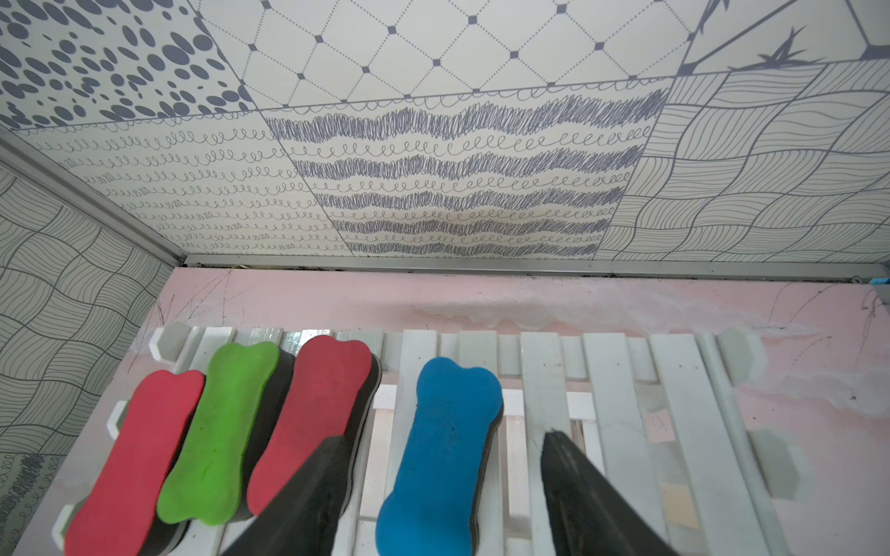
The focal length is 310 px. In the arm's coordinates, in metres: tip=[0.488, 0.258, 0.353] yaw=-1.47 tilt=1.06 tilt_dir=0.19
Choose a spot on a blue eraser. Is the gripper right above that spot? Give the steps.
Blue eraser: pixel (428, 512)
Where the gripper would land: (453, 459)
Gap right in the picture ≈ -0.010 m
Gap up in the picture ≈ -0.016 m
Picture right, in the arm's axes = (cos(yaw), sin(yaw)) = (cos(-1.47), sin(-1.47)) = (0.101, -0.995)
Picture up, in the arm's axes = (-sin(yaw), cos(yaw)) = (0.995, 0.101)
Move = gap right · picture right + gap up · picture up = -0.010 · (0.101, -0.995) + (-0.016) · (0.995, 0.101) = (-0.017, 0.008) m
New position = tip + move = (0.488, 0.258) + (-0.017, 0.008) = (0.471, 0.266) m
Distance to move = √((-0.017)² + 0.008²) = 0.019 m
Lined up (within 0.02 m)? 0.019 < 0.02, so yes
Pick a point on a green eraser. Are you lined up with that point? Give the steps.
Green eraser: pixel (248, 373)
Where the gripper would land: (453, 459)
Gap right in the picture ≈ -0.098 m
Gap up in the picture ≈ 0.033 m
Picture right, in the arm's axes = (cos(yaw), sin(yaw)) = (cos(-1.47), sin(-1.47)) = (0.101, -0.995)
Picture up, in the arm's axes = (-sin(yaw), cos(yaw)) = (0.995, 0.101)
Move = gap right · picture right + gap up · picture up = -0.098 · (0.101, -0.995) + 0.033 · (0.995, 0.101) = (0.023, 0.101) m
New position = tip + move = (0.488, 0.258) + (0.023, 0.101) = (0.511, 0.359) m
Distance to move = √(0.023² + 0.101²) = 0.104 m
Lined up (within 0.02 m)? 0.104 ≥ 0.02, so no
